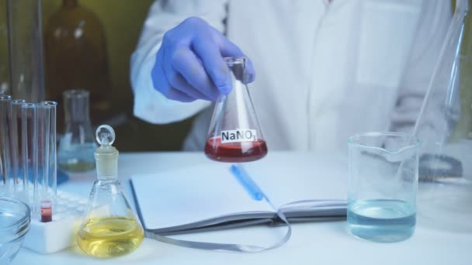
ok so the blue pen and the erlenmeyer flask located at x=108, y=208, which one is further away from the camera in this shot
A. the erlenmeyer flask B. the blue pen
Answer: B. the blue pen
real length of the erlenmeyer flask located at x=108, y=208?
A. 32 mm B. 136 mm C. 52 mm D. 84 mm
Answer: B. 136 mm
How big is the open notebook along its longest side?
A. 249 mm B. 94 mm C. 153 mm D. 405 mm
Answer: A. 249 mm
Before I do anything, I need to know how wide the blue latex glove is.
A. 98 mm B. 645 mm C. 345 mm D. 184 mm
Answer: A. 98 mm
